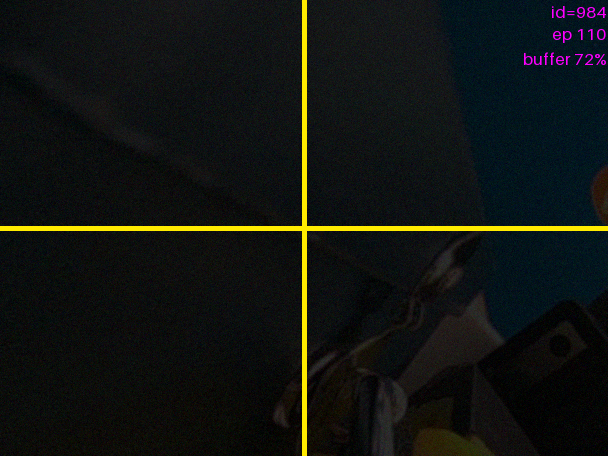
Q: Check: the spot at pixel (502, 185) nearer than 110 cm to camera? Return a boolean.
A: True
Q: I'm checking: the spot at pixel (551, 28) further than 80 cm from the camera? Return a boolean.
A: False
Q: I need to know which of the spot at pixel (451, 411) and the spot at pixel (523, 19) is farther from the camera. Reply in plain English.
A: The spot at pixel (523, 19) is the farther one.
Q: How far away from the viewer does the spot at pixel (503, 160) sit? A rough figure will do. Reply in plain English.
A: About 58 cm.
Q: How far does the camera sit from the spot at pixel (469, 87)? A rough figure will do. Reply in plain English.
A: Somewhere near 58 cm.
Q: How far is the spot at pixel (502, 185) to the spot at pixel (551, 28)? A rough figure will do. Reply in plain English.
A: Roughly 13 cm in a straight line.
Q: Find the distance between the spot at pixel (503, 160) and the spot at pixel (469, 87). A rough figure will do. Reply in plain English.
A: That's roughly 7 cm.
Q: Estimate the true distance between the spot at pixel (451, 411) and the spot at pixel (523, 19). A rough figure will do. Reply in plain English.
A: The distance is about 48 cm.
